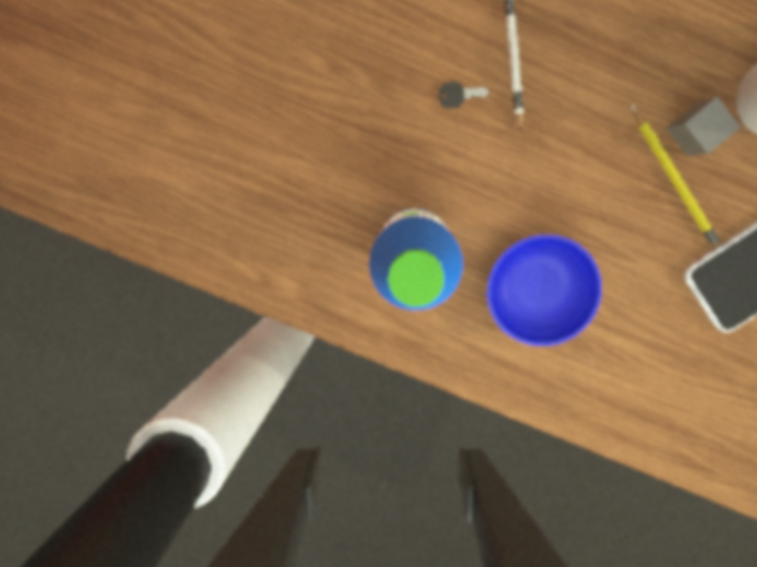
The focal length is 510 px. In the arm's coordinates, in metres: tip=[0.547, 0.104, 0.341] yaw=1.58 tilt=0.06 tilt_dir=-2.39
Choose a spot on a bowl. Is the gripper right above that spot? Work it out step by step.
Bowl: at (543, 290)
Going straight down, the gripper lands at: (403, 292)
Error right in the picture ≈ 0.121 m
Error up in the picture ≈ 0.005 m
Picture right, in the arm's axes = (cos(yaw), sin(yaw)) = (cos(1.58), sin(1.58)) = (-0.009, 1.000)
Picture up, in the arm's axes = (-sin(yaw), cos(yaw)) = (-1.000, -0.009)
Move = error right × picture right + error up × picture up = 0.121 × (-0.009, 1.000) + 0.005 × (-1.000, -0.009) = (-0.006, 0.121) m
New position = tip + move = (0.547, 0.104) + (-0.006, 0.121) = (0.541, 0.225) m
Distance to move = √((-0.006)² + 0.121²) = 0.121 m
Lined up (within 0.02 m)? 0.121 ≥ 0.02, so no
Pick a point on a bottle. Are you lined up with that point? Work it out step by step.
Bottle: at (416, 265)
Going straight down, the gripper lands at: (403, 292)
Error right in the picture ≈ 0.009 m
Error up in the picture ≈ 0.051 m
Picture right, in the arm's axes = (cos(yaw), sin(yaw)) = (cos(1.58), sin(1.58)) = (-0.009, 1.000)
Picture up, in the arm's axes = (-sin(yaw), cos(yaw)) = (-1.000, -0.009)
Move = error right × picture right + error up × picture up = 0.009 × (-0.009, 1.000) + 0.051 × (-1.000, -0.009) = (-0.051, 0.009) m
New position = tip + move = (0.547, 0.104) + (-0.051, 0.009) = (0.496, 0.113) m
Distance to move = √((-0.051)² + 0.009²) = 0.052 m
Lined up (within 0.02 m)? 0.052 ≥ 0.02, so no
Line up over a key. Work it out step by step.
Key: at (458, 95)
Going straight down, the gripper lands at: (403, 292)
Error right in the picture ≈ 0.043 m
Error up in the picture ≈ 0.166 m
Picture right, in the arm's axes = (cos(yaw), sin(yaw)) = (cos(1.58), sin(1.58)) = (-0.009, 1.000)
Picture up, in the arm's axes = (-sin(yaw), cos(yaw)) = (-1.000, -0.009)
Move = error right × picture right + error up × picture up = 0.043 × (-0.009, 1.000) + 0.166 × (-1.000, -0.009) = (-0.166, 0.042) m
New position = tip + move = (0.547, 0.104) + (-0.166, 0.042) = (0.381, 0.146) m
Distance to move = √((-0.166)² + 0.042²) = 0.171 m
Lined up before moving (within 0.02 m)? 0.171 ≥ 0.02, so no
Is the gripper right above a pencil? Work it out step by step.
Pencil: at (510, 29)
Going straight down, the gripper lands at: (403, 292)
Error right in the picture ≈ 0.082 m
Error up in the picture ≈ 0.215 m
Picture right, in the arm's axes = (cos(yaw), sin(yaw)) = (cos(1.58), sin(1.58)) = (-0.009, 1.000)
Picture up, in the arm's axes = (-sin(yaw), cos(yaw)) = (-1.000, -0.009)
Move = error right × picture right + error up × picture up = 0.082 × (-0.009, 1.000) + 0.215 × (-1.000, -0.009) = (-0.216, 0.080) m
New position = tip + move = (0.547, 0.104) + (-0.216, 0.080) = (0.331, 0.184) m
Distance to move = √((-0.216)² + 0.080²) = 0.230 m
Lined up (within 0.02 m)? 0.230 ≥ 0.02, so no
